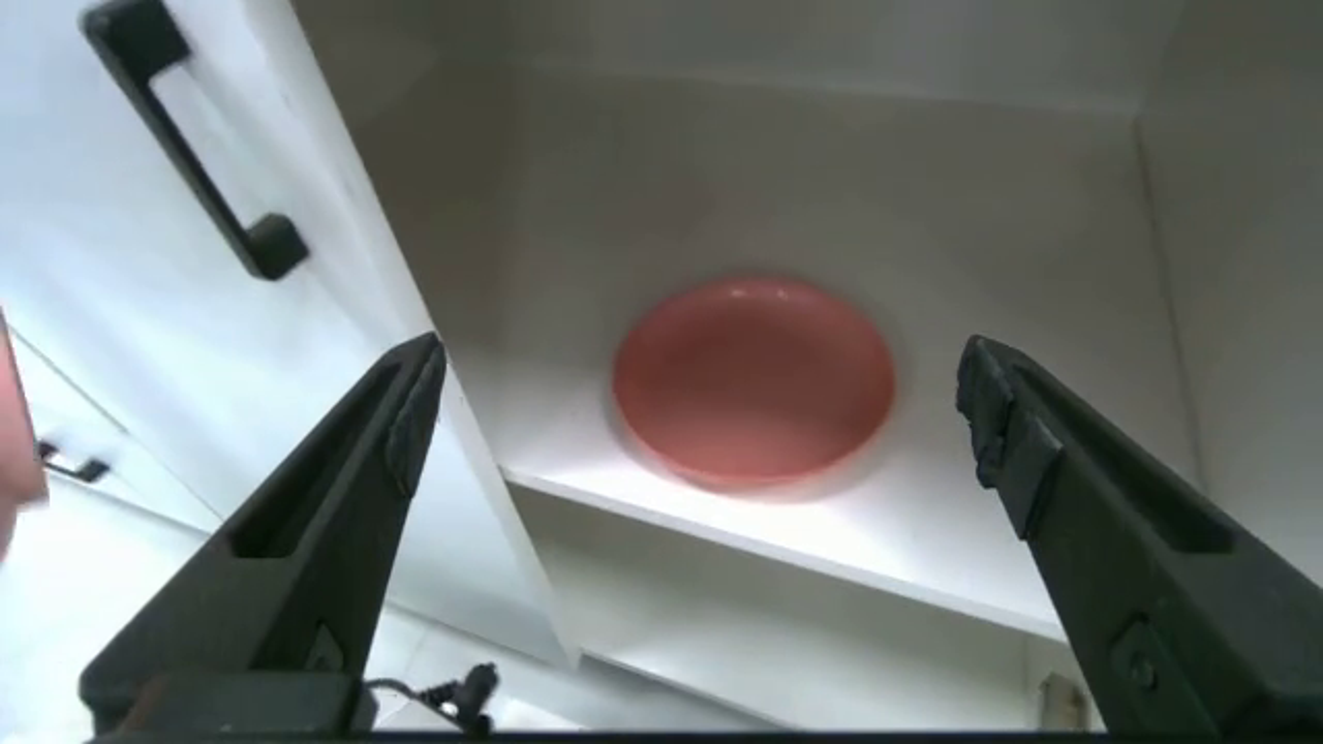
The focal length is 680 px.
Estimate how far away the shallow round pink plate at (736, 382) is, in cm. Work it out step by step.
Physical span ~ 15.6 cm
Endpoints: (614, 390), (893, 374)
Span in pixels = sqrt((893 - 614)**2 + (390 - 374)**2) = 279 px
Distance from the camera = focal length * physical span / span in pixels = 680 * 15.6 / 279 = 38.0 cm
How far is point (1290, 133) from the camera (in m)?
0.340
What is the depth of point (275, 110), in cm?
20.3
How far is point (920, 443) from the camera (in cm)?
35.9
